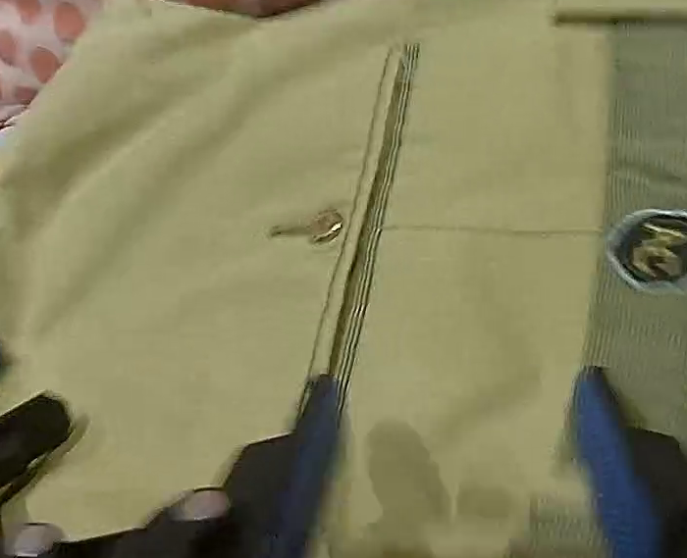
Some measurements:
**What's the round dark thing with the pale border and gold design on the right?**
An emblem or badge

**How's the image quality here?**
It's fairly soft and blurry, especially around the gripper.

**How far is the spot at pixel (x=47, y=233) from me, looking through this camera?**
Approximately 9.5 inches.

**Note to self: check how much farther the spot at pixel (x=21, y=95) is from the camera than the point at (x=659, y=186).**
Around 9.4 inches deeper.

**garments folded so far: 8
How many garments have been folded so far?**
8 garments

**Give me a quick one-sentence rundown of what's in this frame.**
A gripper with blue-tipped jaws is over a yellowish-green garment that has a stitched slit, a buttonhole with a button, and a ribbed strip with a round emblem.

